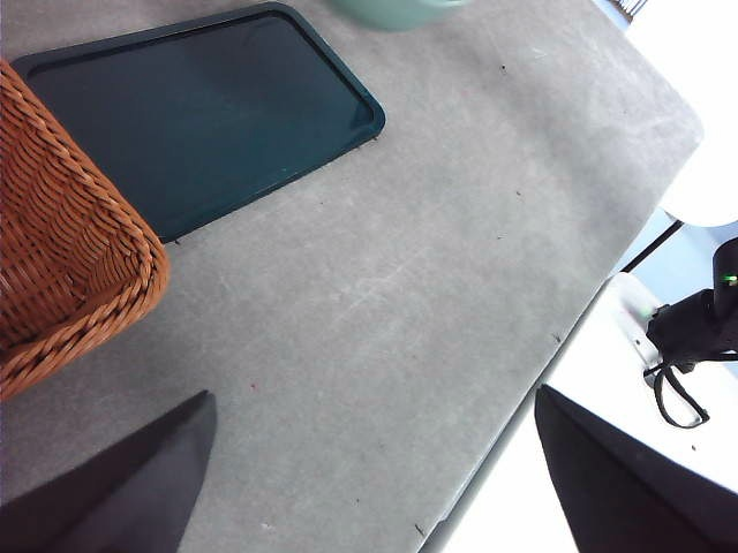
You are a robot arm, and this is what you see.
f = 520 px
<question>Align with the basket located at (83, 264): left or right?</question>
<answer>left</answer>
<question>Which way should you move, and how far in each direction, so you point directly at the tray located at (203, 114)? In meters, please. Leave out the unit. Count right and up as positive.</question>
<answer>-0.137, 0.046</answer>
<question>Is the basket located at (83, 264) still farther away than 0.3 m along the line the tool tip is pointing? Answer yes or no.</question>
<answer>No</answer>
<question>How much approach distance remains between the fingertips and the tray located at (203, 114)? In meters, please. Leave out the unit.</question>
<answer>0.324</answer>
